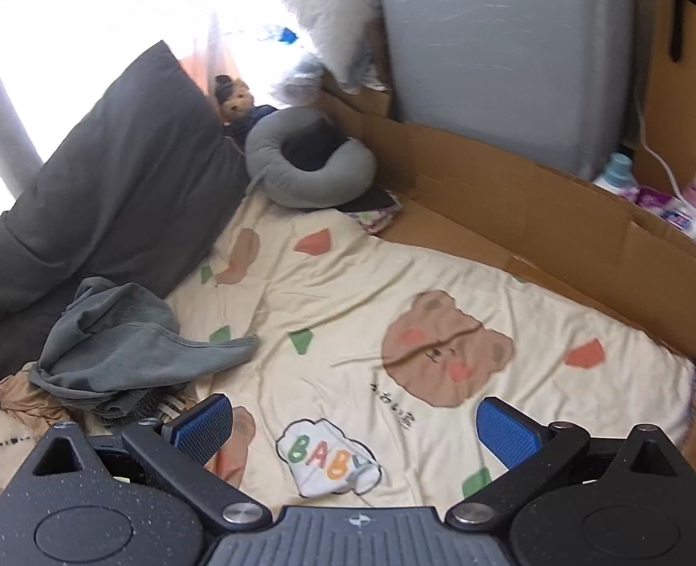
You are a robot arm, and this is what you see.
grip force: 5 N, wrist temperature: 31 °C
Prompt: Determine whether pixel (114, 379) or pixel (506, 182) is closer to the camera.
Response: Pixel (114, 379).

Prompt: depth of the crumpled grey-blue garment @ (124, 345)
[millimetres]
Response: About 612 mm.

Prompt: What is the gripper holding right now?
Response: Nothing

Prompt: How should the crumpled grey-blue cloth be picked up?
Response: Pinch a raised fold and lift slowly.

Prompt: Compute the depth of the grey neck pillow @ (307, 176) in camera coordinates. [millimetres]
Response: About 790 mm.

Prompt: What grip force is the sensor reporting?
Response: 5 N

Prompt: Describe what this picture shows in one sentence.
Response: A black gripper with blue pads is open above a bed-like area with a printed cover, cushions and crumpled cloth, edged by cardboard.

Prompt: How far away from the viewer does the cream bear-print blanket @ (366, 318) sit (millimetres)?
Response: About 687 mm.

